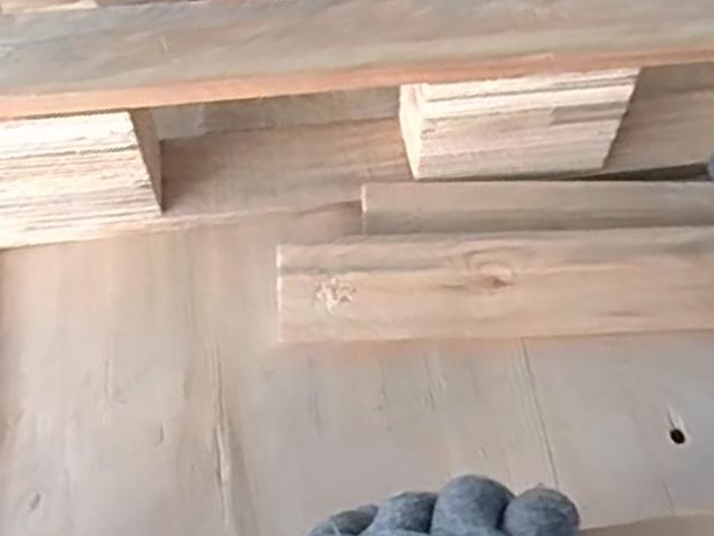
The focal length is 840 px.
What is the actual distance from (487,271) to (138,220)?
0.670ft

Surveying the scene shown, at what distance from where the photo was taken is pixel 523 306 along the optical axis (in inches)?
18.17

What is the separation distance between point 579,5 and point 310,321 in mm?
224

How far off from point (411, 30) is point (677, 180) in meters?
0.189

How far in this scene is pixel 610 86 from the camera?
454mm

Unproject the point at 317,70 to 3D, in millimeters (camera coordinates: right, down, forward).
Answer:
(-18, -98, 428)

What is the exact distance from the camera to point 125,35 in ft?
1.447

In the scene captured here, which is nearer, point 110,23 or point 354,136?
point 110,23

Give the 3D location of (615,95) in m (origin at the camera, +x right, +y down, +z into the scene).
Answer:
(0.143, -0.095, 0.458)

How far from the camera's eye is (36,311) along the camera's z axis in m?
0.482

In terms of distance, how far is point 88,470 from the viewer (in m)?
0.437

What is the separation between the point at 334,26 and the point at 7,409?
26.1 centimetres

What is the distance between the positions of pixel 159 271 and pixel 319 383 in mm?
118

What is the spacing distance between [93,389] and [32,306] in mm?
63

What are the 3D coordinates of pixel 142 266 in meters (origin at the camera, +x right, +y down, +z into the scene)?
(-0.123, 0.000, 0.500)

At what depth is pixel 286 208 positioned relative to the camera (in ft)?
1.668

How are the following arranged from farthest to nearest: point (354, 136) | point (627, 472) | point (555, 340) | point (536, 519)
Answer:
point (354, 136) → point (555, 340) → point (627, 472) → point (536, 519)

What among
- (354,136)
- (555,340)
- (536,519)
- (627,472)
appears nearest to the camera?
(536,519)

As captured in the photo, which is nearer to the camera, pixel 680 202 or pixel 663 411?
pixel 663 411

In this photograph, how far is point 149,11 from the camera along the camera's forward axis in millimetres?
452

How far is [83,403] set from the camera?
0.456 metres

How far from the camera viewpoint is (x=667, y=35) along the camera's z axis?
445mm
